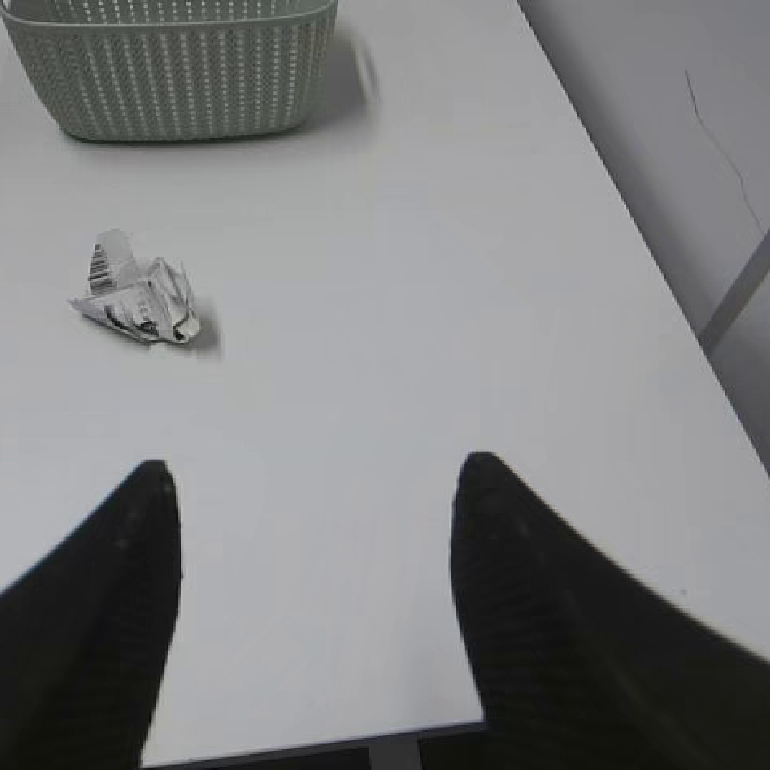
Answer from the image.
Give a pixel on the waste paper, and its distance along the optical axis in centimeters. [138, 299], 43 centimetres
